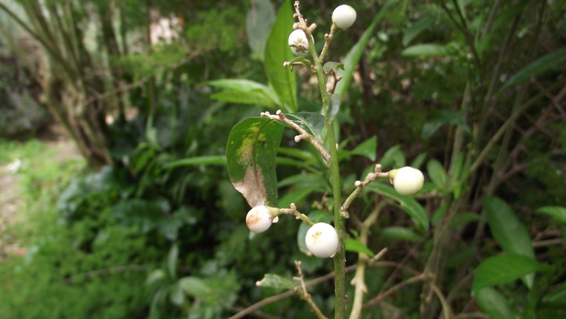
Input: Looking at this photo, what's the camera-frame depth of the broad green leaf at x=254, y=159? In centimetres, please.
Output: 16.0
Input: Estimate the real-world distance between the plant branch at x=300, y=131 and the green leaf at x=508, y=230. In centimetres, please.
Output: 18.9
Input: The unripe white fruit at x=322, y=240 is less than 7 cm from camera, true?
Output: Nope.
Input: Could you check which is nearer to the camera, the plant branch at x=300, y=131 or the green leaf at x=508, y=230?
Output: plant branch
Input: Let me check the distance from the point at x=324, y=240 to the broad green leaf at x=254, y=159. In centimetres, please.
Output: 4.1
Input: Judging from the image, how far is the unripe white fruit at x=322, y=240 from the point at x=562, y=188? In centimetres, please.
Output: 24.0
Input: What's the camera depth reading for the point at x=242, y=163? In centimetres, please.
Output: 15.9
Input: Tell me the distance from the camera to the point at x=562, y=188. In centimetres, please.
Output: 30.7
